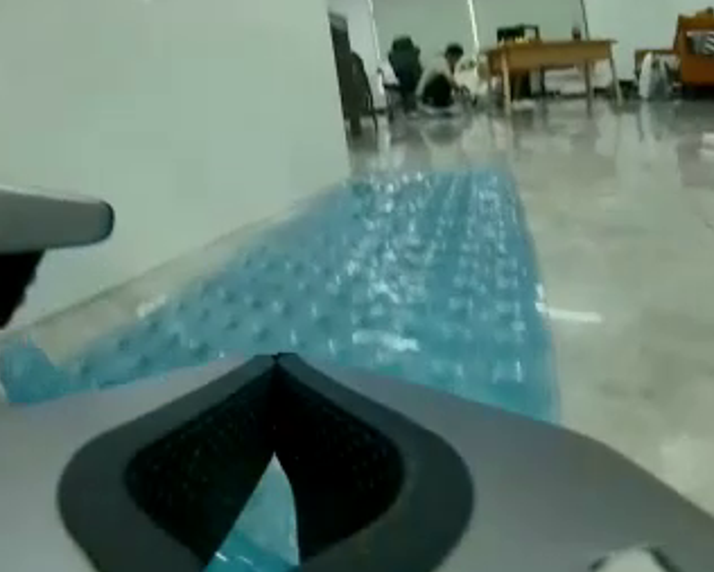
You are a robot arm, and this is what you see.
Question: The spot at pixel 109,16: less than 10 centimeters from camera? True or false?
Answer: false

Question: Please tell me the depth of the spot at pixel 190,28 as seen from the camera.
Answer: 41.3 centimeters

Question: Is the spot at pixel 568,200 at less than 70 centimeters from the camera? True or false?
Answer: true

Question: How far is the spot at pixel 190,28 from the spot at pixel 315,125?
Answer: 39.1 centimeters

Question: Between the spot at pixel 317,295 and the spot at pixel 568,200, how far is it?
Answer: 46.2 centimeters

